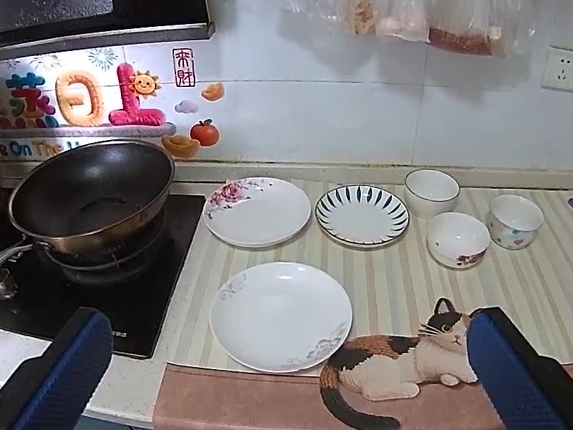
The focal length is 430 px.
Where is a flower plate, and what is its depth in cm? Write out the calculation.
Location: (257, 212)
Endpoints: (204, 213), (311, 213)
Size in pixels = 311 - 204 = 107 px
Real size ≈ 21.0 cm
Distance = focal length * real size / size in pixels = 430 * 21.0 / 107 = 84.4 cm
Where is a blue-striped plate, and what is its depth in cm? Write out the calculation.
Location: (362, 216)
Endpoints: (315, 217), (409, 217)
Size in pixels = 409 - 315 = 94 px
Real size ≈ 18.3 cm
Distance = focal length * real size / size in pixels = 430 * 18.3 / 94 = 83.7 cm
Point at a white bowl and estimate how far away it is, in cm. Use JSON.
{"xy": [431, 192], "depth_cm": 85.0}
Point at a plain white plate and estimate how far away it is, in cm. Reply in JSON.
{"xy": [280, 316], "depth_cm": 63.5}
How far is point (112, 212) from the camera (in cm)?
74.7
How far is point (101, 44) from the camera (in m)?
0.688
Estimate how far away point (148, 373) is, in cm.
54.5
